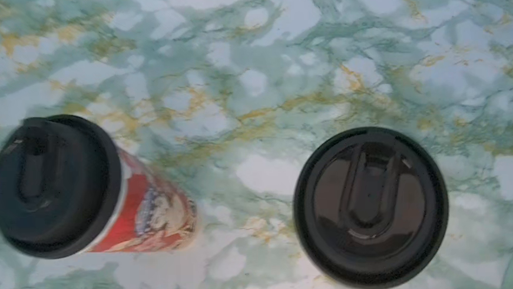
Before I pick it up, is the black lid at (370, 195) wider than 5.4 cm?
Yep.
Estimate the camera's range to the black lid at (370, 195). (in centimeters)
Approximately 21.3 cm.
